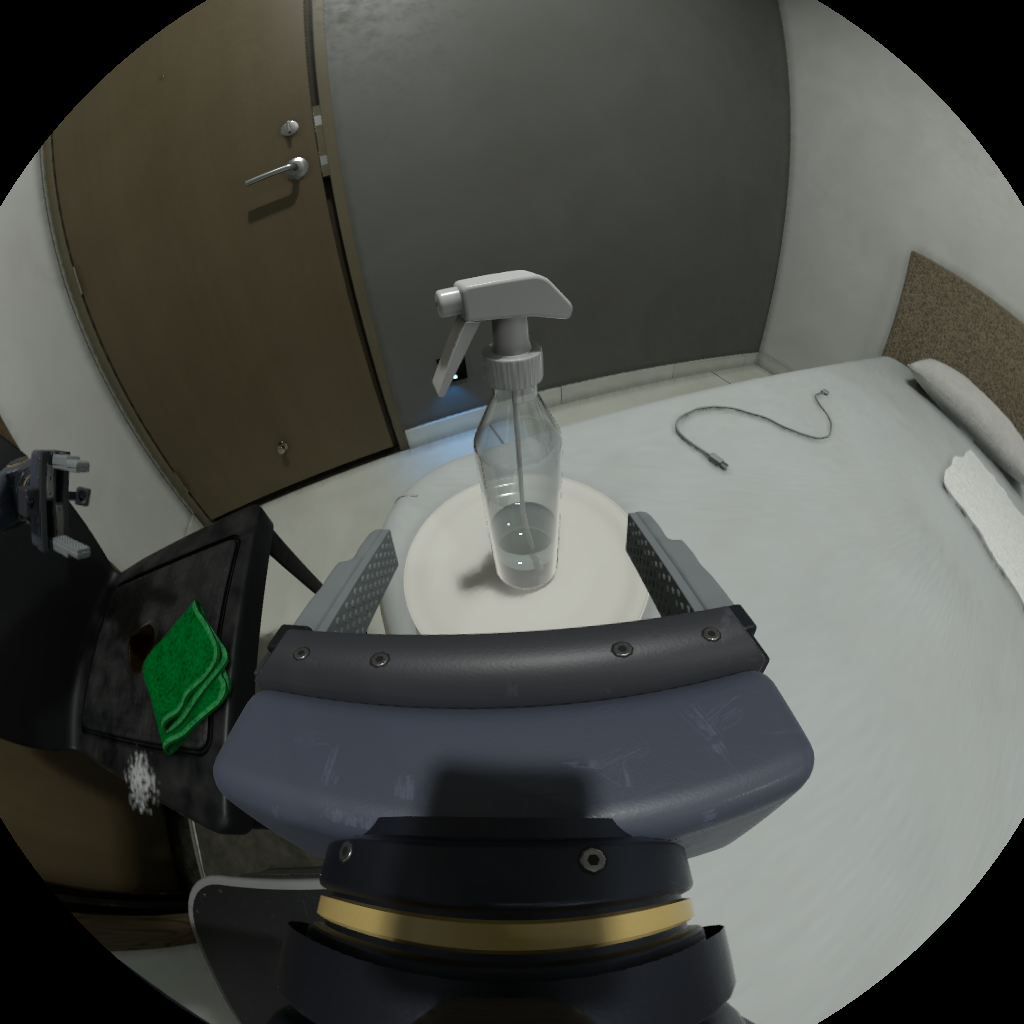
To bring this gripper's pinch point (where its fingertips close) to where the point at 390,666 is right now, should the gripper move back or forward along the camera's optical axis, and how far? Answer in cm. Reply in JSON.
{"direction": "back", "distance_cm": 9.7}

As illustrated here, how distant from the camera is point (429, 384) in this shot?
1.11 meters

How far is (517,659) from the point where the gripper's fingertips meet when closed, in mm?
97

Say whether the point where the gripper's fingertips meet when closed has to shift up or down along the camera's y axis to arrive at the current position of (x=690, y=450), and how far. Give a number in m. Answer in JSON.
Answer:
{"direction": "up", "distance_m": 0.087}

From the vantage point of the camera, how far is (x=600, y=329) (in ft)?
3.94

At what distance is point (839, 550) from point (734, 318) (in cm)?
168.8

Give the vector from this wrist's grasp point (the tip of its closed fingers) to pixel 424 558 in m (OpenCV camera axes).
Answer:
(-0.072, 0.026, 0.131)

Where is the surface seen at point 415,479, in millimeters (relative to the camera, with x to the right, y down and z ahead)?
(-311, -105, 1128)

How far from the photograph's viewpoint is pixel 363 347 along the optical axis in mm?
966

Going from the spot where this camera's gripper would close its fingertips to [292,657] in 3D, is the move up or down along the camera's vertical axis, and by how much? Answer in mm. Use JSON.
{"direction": "down", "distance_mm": 21}

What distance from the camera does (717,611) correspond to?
0.07 metres

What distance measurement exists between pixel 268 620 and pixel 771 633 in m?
1.07

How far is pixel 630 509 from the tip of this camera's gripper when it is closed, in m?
0.21

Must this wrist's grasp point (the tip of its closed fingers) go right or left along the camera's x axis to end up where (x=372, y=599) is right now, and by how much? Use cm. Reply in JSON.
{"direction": "left", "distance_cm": 5.4}

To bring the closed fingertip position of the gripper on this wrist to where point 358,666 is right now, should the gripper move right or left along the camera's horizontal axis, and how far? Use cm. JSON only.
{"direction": "left", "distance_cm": 3.1}

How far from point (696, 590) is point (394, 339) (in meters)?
1.09

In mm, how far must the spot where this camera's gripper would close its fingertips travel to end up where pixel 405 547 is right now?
190

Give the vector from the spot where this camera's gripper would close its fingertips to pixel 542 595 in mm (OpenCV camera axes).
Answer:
(25, 52, 110)

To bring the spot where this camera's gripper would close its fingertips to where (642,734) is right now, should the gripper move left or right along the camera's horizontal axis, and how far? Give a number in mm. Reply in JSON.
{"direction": "right", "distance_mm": 22}

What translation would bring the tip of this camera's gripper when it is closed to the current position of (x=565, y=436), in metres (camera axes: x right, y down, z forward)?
(0.066, -0.104, 0.259)
